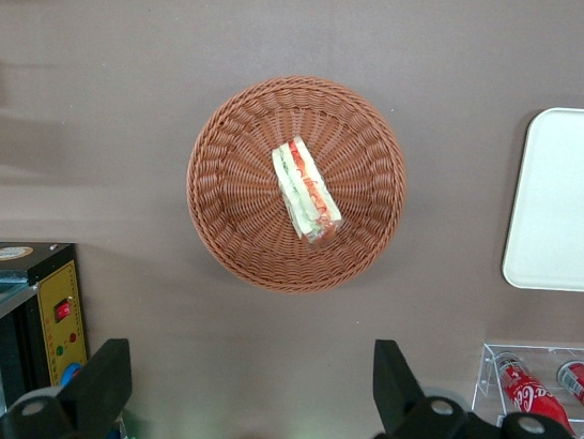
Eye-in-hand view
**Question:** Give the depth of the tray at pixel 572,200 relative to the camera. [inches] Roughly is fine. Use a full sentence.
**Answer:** The z-distance from the camera to the tray at pixel 572,200 is 24 in.

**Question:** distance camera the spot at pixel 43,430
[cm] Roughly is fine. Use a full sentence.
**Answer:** Along the camera's viewing axis, the spot at pixel 43,430 is 10 cm out.

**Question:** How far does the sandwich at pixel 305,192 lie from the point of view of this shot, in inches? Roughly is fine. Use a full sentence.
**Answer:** The camera sees the sandwich at pixel 305,192 at a depth of 20 in.

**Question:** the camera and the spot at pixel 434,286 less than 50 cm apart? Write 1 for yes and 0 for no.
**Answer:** 0

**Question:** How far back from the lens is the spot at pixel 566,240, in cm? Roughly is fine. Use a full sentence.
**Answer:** The range from the camera to the spot at pixel 566,240 is 62 cm.

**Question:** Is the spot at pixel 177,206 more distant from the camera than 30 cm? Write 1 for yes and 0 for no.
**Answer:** 1

